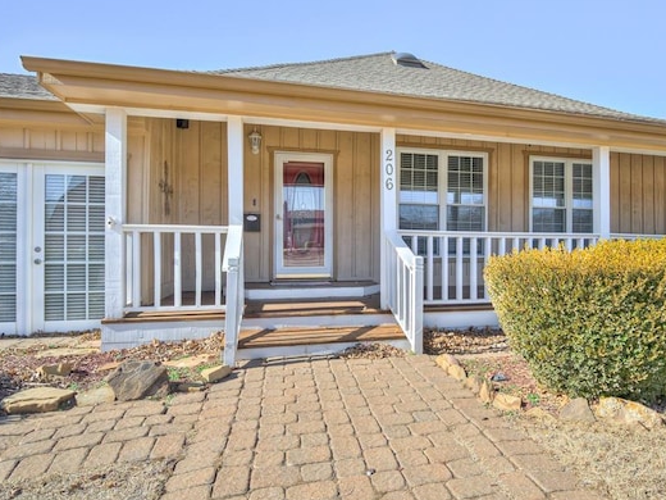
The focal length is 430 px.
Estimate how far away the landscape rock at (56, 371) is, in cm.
373.0
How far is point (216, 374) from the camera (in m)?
3.74
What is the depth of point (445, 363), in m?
4.16
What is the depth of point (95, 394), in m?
3.31
